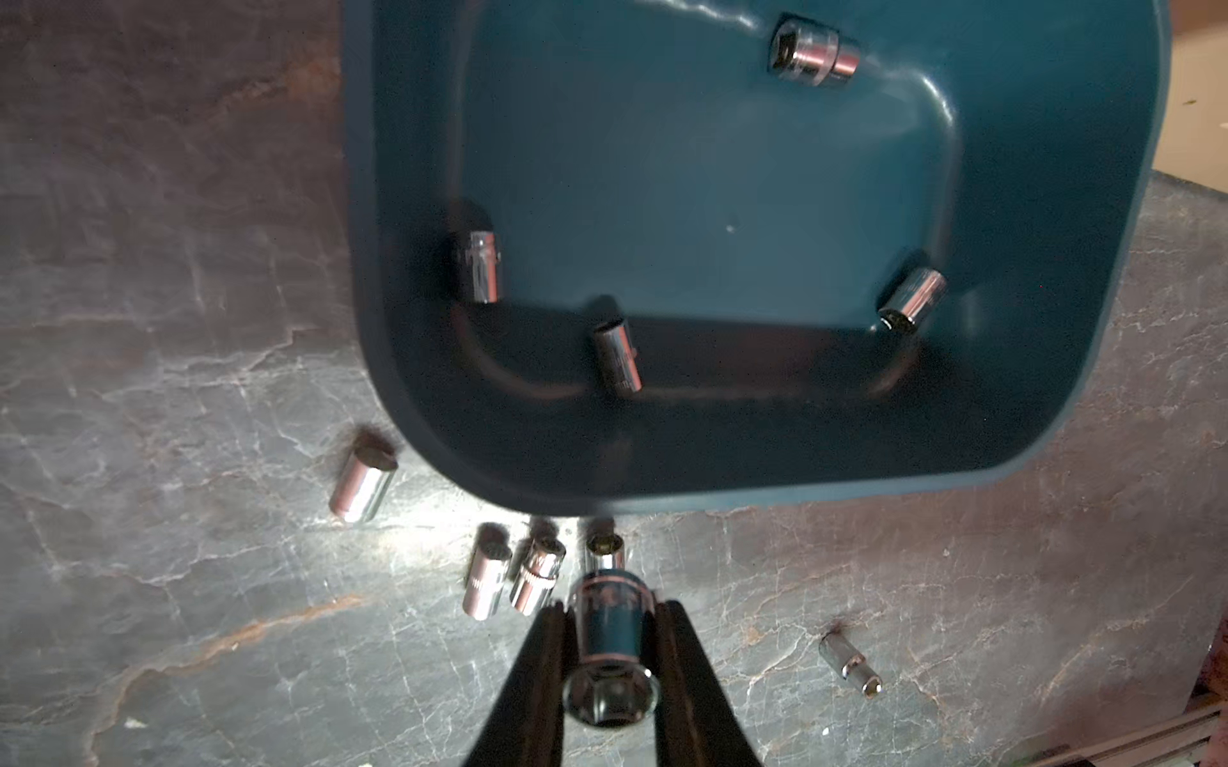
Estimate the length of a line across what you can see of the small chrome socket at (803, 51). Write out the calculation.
True size ≈ 3.4 cm
Edges: (771, 43), (858, 65)
Size in the image = √((858 - 771)² + (65 - 43)²) = 90 px
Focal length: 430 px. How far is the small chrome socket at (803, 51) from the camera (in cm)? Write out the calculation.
Depth = focal length × true size / size in the image = 430 × 3.4 / 90 = 16.2 cm
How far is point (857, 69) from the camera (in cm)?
17.5
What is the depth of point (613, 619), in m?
0.088
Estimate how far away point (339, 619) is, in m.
0.165
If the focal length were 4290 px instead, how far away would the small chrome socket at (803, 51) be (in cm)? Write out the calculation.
Depth = focal length × true size / size in the image = 4290 × 3.4 / 90 = 162.1 cm
